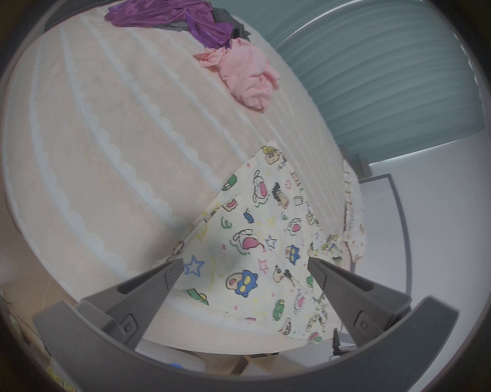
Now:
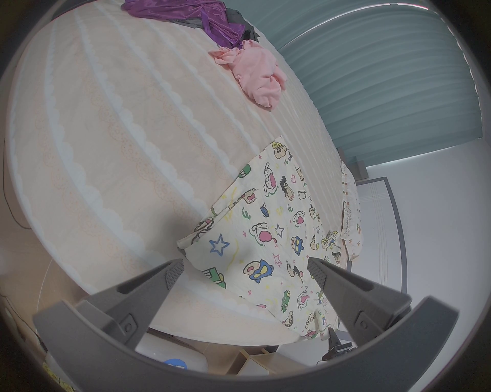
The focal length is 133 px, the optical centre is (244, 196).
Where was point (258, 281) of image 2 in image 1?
[245, 295]
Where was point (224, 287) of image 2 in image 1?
[207, 304]
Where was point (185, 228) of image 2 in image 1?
[164, 248]
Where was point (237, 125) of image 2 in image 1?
[223, 131]
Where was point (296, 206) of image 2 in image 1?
[291, 214]
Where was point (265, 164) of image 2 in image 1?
[254, 172]
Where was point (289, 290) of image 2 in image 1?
[283, 299]
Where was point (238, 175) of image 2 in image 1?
[222, 188]
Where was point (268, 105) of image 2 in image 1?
[259, 106]
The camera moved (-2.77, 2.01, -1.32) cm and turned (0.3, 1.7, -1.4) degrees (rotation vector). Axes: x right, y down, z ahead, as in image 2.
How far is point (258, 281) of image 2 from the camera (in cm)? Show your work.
Same point in image 1: (245, 295)
Lens distortion: too large to triangulate
Estimated depth: about 17.8 cm
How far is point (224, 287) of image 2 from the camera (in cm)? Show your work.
Same point in image 1: (207, 304)
Lens distortion: too large to triangulate
Estimated depth: about 14.4 cm
